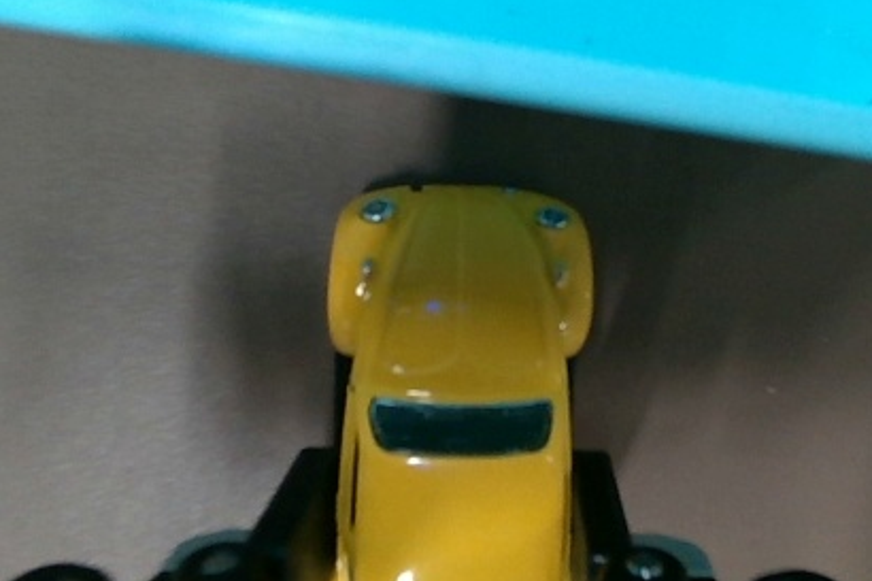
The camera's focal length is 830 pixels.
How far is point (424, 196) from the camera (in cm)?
15.2
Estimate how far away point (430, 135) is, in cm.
16.2
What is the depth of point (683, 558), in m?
0.119
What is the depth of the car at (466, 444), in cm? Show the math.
Physical span: about 3.7 cm
Endpoints: (340, 444), (570, 445)
Apparent span = sqrt((570 - 340)^2 + (445 - 444)^2) = 230 px
Depth = focal length * physical span / apparent span = 830 * 3.7 / 230 = 13.4 cm
